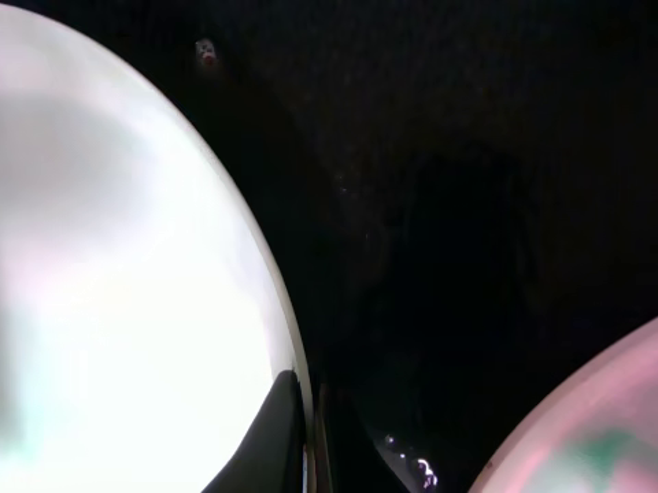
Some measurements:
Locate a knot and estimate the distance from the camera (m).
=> I can't answer that: there isn't a knot in the photo.
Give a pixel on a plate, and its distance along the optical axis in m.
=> (74, 247), 0.118 m
